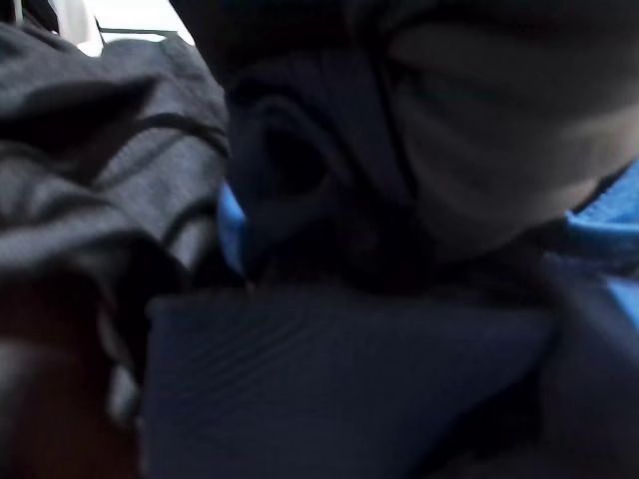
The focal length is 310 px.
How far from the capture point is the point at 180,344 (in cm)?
6.9

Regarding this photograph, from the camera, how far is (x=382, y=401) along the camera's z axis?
0.068 metres

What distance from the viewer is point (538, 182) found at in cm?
6.5

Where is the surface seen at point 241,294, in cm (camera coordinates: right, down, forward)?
(-1.9, 0.8, 7.0)

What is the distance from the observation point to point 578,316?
0.215ft

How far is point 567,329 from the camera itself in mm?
66

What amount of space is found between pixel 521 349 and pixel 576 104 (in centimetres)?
4.7

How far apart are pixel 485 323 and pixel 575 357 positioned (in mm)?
20

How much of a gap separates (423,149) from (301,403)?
61 mm

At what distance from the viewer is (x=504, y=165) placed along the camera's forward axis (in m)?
0.063

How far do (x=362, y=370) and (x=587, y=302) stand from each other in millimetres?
50

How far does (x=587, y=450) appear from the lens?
0.063m

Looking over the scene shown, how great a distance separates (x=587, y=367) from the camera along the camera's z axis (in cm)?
6.4

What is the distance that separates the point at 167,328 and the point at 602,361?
9.1 centimetres

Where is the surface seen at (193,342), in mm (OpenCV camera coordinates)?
(-29, 18, 69)

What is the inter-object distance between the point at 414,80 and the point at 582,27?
26 mm

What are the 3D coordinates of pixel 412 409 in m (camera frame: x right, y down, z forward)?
(0.019, 0.033, 0.068)

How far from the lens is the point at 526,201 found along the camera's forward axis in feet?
0.228
